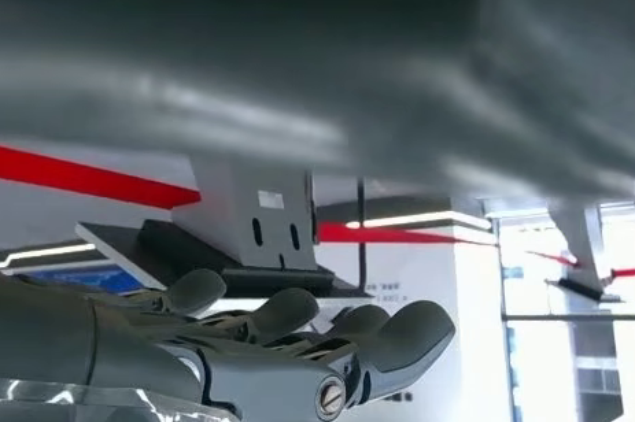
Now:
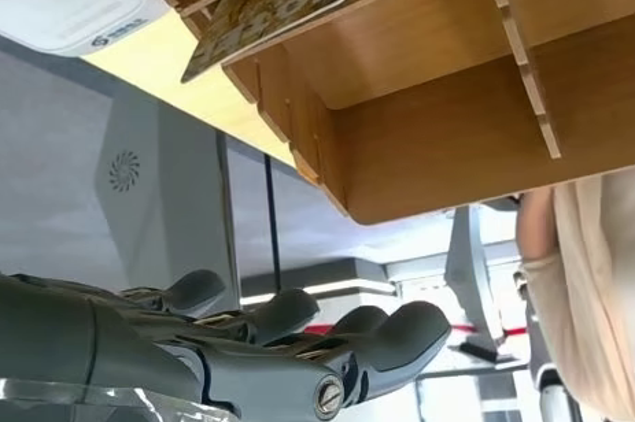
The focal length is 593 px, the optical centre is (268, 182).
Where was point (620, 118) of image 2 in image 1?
out of view
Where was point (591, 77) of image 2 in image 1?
out of view
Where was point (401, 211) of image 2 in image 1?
out of view
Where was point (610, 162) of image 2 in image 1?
out of view
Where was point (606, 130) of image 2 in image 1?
out of view
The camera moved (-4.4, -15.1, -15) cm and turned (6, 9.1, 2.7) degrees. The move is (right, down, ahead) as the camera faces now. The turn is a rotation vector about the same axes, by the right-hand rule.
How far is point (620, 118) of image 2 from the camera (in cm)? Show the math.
Match in image 1: out of view, so can't triangulate
Depth ~ 23.9 cm
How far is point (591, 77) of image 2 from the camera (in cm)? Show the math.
Match in image 1: out of view, so can't triangulate
Depth ~ 25.0 cm
